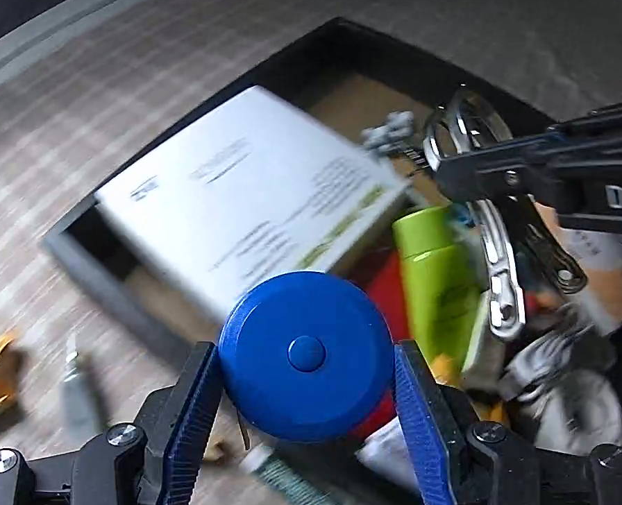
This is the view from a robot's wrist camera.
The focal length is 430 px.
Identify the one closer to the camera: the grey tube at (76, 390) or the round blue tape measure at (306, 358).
round blue tape measure
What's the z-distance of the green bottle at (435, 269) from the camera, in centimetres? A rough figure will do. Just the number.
19
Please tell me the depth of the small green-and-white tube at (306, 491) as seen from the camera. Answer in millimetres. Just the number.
180
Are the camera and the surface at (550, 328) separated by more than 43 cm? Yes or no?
No.
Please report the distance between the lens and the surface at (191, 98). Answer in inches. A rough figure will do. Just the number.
13
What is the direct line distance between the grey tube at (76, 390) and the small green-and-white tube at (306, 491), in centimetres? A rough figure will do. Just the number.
13
